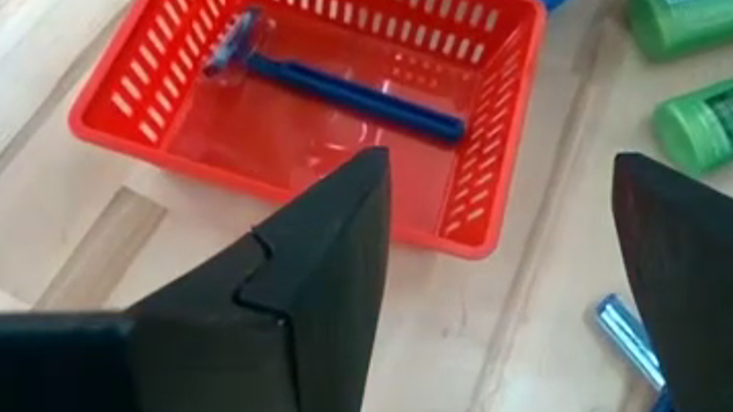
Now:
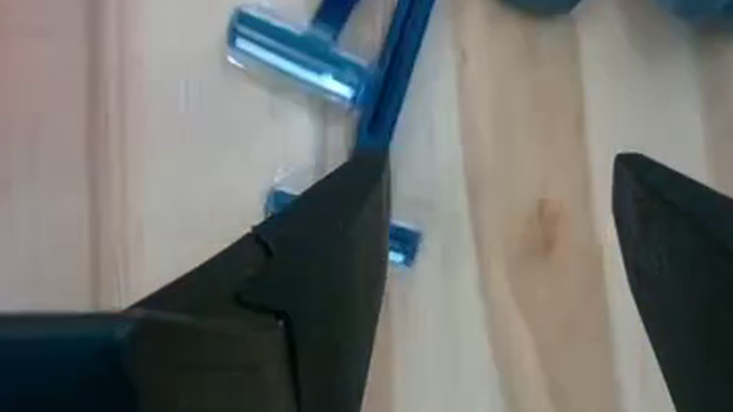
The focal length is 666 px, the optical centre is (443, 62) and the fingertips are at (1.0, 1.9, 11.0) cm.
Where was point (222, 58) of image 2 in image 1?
[590, 316]
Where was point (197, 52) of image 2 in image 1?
[572, 296]
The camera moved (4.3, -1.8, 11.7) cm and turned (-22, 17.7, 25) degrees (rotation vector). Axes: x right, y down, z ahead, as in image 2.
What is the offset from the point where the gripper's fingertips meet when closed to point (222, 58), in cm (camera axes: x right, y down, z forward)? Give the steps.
Match in image 1: (590, 316)
Lens distortion: small
Corrected for the turn = (590, 316) rotated by (22, -17.7, -25) degrees = (416, 16)
Shift in x = 416 − 222 = 194 px
Pixels from centre = 416 − 443 = -27 px
Depth = (focal length × move right − pixels from centre × move ahead) ÷ shift = (666 × 4.3 − (-27) × 11.7) ÷ 194 = (2863.8 − (-315.9)) ÷ 194 = 3179.7 ÷ 194 = 16.4 cm
Right of the camera = (x − centre x) × depth ÷ focal length = (222 − 443) × 16.4 ÷ 666 = -5.4 cm
Down from the camera = (y − centre y) × depth ÷ focal length = (58 − 62) × 16.4 ÷ 666 = -0.1 cm
From the fingertips = (right, down, depth) − fingertips = (-5.4, -0.1, 16.4) − (1.0, 1.9, 11.0) = (-6.4, -2.0, 5.4) cm
Is that point where the fingertips would close? no
